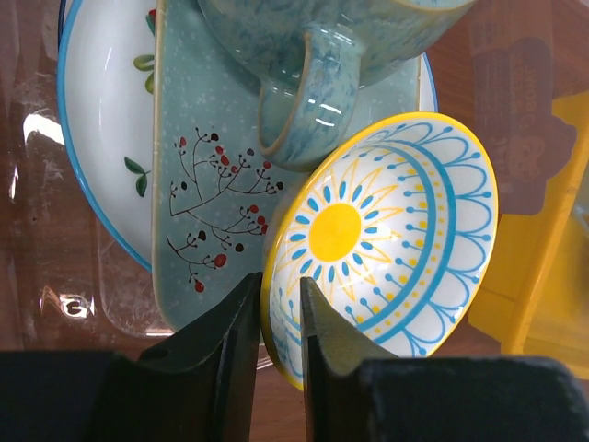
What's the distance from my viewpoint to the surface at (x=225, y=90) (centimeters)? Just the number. 16.7
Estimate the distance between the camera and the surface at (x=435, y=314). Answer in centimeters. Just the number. 18.3
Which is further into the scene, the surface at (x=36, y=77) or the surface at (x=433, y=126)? surface at (x=36, y=77)
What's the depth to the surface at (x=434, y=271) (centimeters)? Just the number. 18.6
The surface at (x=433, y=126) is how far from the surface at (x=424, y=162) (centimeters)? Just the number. 2.9
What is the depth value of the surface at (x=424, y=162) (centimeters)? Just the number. 16.0
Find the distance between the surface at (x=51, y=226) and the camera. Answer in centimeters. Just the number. 19.9
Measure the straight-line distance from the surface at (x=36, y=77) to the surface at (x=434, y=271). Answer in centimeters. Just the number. 23.2
